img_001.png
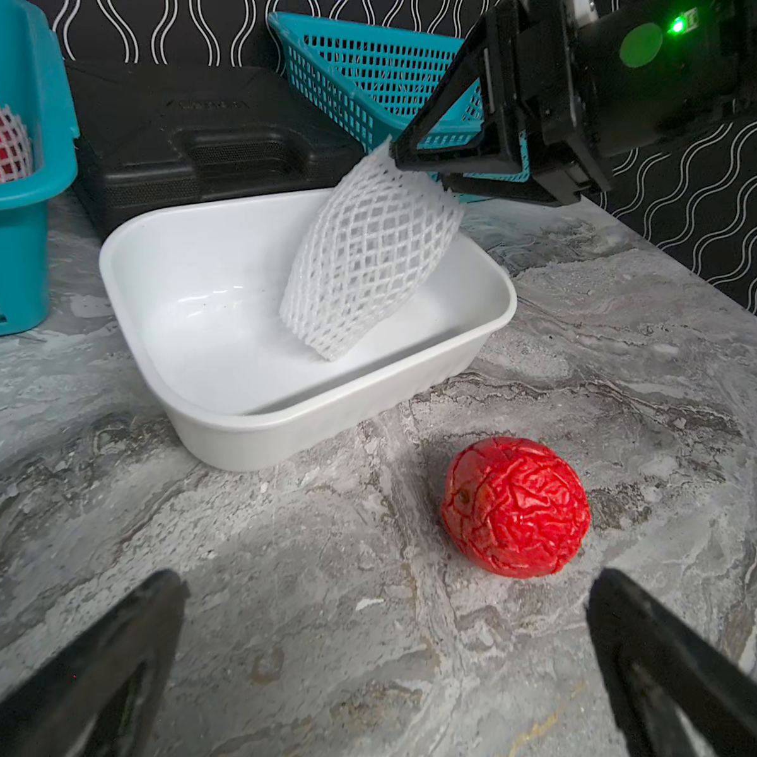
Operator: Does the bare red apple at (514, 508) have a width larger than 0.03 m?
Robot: Yes
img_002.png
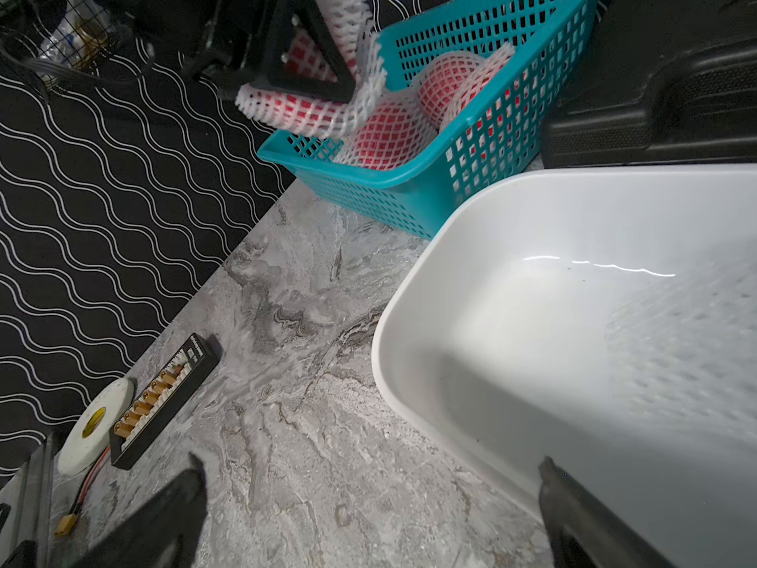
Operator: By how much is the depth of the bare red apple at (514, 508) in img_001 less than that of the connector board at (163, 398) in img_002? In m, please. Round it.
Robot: 0.19
